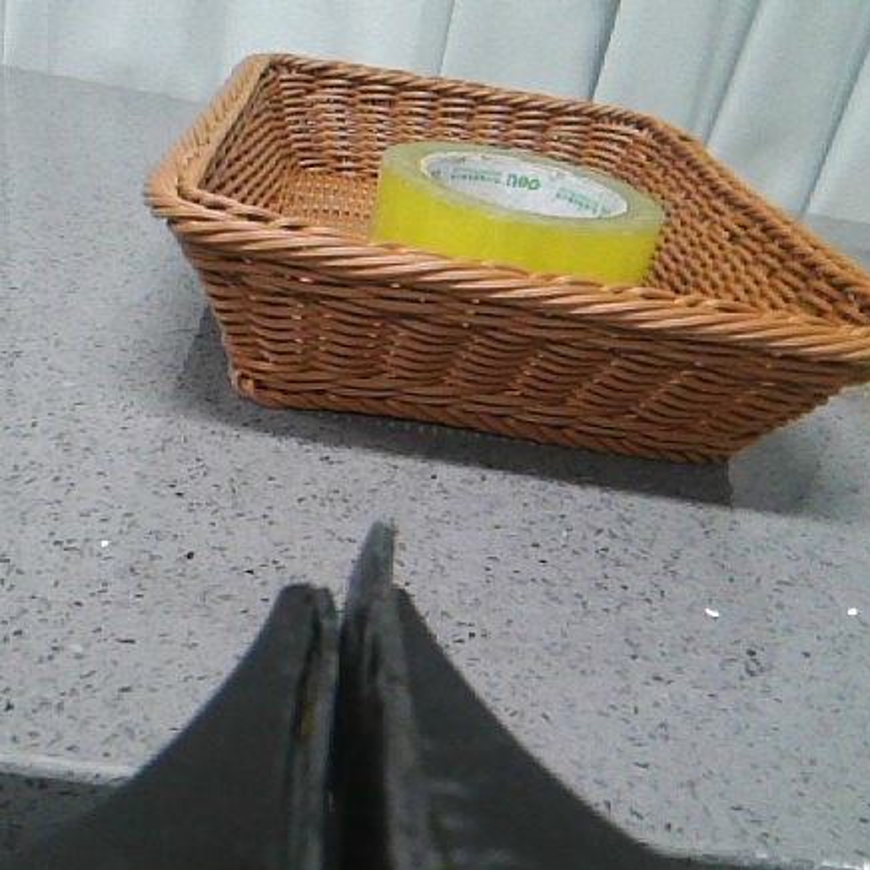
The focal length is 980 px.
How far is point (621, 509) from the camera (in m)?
0.301
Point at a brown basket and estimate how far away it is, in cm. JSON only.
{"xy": [753, 320], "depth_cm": 27.3}
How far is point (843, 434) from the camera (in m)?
0.385
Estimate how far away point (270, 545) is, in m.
0.252
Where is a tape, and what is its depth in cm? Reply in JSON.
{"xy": [467, 200], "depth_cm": 34.4}
